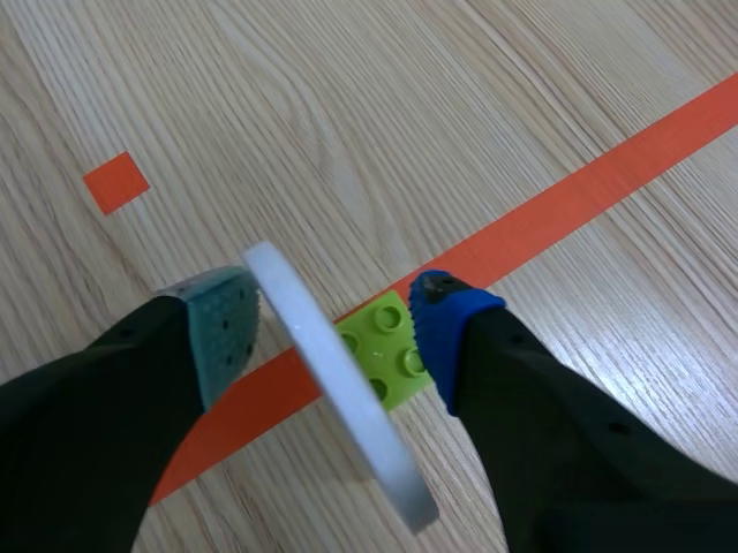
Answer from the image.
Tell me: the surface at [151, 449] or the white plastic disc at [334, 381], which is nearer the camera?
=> The white plastic disc at [334, 381], it seems.
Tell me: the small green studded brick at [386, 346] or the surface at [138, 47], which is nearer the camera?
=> The small green studded brick at [386, 346], it seems.
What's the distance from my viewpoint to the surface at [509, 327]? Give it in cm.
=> Looks like 10.4 cm.
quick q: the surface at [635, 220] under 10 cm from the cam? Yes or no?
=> no
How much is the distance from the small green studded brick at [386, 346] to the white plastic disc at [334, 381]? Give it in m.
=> Roughly 0.082 m.
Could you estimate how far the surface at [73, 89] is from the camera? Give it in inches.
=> 7.3 in.
